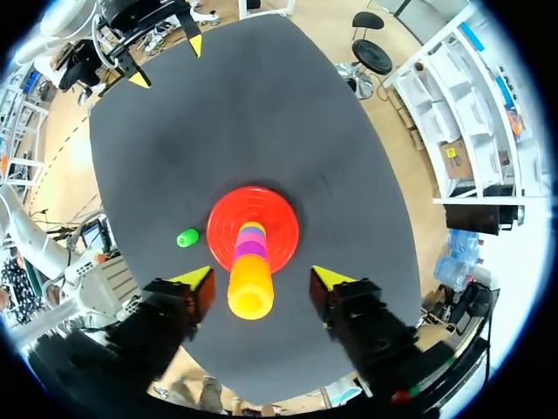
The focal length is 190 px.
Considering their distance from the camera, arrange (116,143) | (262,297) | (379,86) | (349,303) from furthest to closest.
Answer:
(379,86)
(116,143)
(262,297)
(349,303)

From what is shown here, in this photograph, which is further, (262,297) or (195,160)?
(195,160)

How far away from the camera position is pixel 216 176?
34.3 cm

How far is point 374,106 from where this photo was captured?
3.634ft

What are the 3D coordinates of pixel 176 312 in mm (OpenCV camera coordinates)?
(-42, 50, 66)

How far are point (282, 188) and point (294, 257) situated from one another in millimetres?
136

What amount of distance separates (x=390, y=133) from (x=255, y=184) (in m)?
1.32

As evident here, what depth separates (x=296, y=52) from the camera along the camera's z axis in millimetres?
343

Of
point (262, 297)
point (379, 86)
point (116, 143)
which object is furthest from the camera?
point (379, 86)

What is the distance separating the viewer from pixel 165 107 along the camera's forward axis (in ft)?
1.10

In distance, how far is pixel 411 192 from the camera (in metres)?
1.12

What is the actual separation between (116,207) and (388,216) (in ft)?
2.10

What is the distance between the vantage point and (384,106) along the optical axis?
3.640 ft

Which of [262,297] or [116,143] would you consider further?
[116,143]

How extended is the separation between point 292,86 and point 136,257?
1.719 feet

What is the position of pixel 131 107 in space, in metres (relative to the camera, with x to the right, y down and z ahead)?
(-0.355, -0.249, 0.329)

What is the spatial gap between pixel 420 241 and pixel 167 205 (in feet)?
5.66

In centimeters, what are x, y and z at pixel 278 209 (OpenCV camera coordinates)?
(1.8, 0.9, 32.5)

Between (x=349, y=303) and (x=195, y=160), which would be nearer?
(x=349, y=303)

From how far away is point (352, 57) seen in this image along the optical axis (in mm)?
1080

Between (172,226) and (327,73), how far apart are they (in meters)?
0.49

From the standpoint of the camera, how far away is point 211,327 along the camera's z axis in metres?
0.34

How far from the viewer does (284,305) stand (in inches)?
13.78
